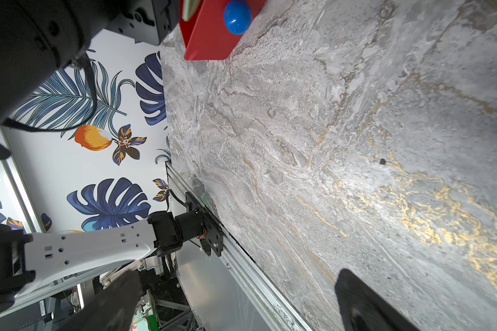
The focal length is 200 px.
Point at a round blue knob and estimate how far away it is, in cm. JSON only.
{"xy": [238, 11], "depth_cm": 21.1}
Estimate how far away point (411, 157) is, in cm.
14.8
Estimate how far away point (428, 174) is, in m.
0.14
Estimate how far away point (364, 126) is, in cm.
17.1
